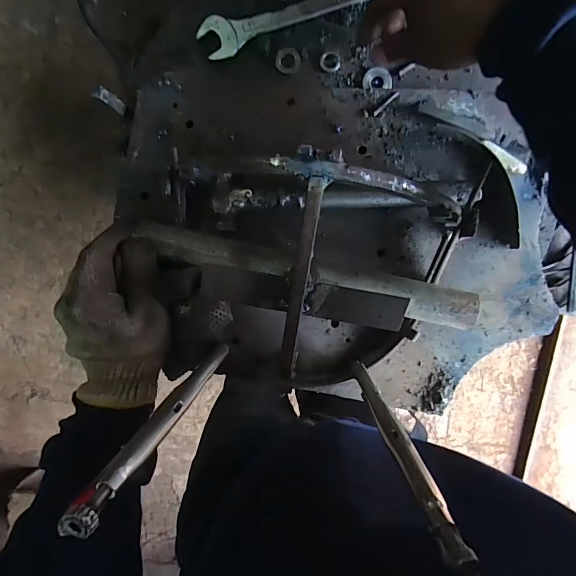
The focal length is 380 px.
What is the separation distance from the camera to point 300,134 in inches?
13.69

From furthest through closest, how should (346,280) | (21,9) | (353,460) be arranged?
(21,9), (353,460), (346,280)

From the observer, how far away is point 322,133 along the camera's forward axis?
1.135 feet

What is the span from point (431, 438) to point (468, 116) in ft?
3.804

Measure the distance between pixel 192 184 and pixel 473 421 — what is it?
124.4 centimetres

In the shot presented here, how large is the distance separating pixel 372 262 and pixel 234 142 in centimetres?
17.1

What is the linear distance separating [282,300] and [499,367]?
3.885 ft

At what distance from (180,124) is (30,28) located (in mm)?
1224

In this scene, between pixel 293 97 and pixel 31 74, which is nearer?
pixel 293 97

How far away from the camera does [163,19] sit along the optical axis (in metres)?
0.363

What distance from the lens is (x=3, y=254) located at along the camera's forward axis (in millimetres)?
1231

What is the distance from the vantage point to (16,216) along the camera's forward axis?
1.200 metres

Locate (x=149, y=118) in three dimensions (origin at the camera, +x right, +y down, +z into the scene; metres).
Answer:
(-0.128, -0.157, 0.348)

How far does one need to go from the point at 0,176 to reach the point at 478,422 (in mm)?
1737

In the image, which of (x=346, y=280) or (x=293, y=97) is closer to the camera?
(x=346, y=280)

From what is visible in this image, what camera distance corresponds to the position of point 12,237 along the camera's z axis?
1.232 meters

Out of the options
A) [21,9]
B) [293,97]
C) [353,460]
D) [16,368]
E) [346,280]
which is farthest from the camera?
[16,368]

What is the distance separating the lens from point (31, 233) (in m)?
1.237

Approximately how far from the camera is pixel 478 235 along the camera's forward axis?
349 mm

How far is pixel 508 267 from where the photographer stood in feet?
1.132

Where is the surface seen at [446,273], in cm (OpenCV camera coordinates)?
(14.8, -1.4, 35.2)

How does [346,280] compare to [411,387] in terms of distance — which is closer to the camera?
[346,280]

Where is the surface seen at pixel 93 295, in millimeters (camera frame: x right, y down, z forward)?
(-146, 6, 283)
